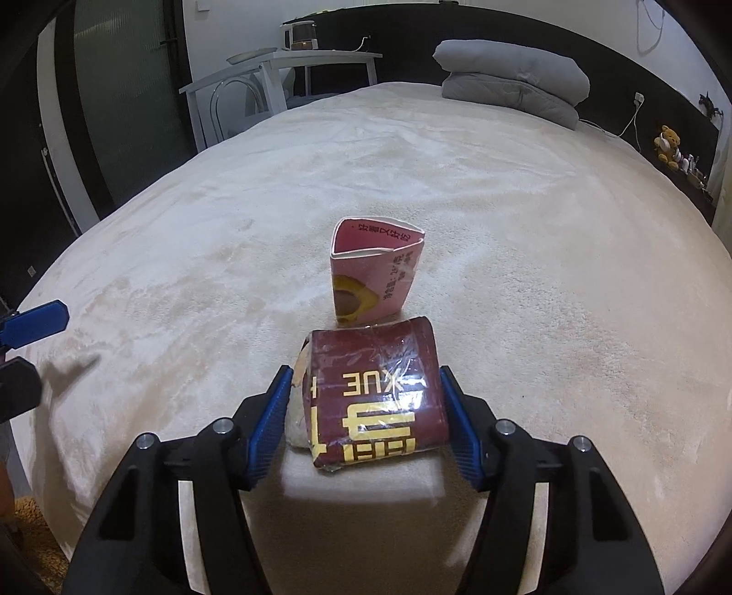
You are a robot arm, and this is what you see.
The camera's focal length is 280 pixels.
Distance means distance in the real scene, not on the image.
From pixel <244, 378> to pixel <328, 478> it is 7 cm.
Measured point to point, pixel <351, 279> and pixel <271, 485> are 9 cm apart.
The picture puts pixel <351, 279> at a depth of 12 cm.
Looking through the camera, pixel <397, 537> is about 8 cm away.
Of the two, pixel <271, 485> and pixel <244, 378>, the one nearest the camera is pixel <271, 485>.
The estimated depth of pixel <554, 506> from the camera is 5 cm.
Between pixel <227, 258> and pixel <328, 478>, the greater distance from the camera belongs to pixel <227, 258>.
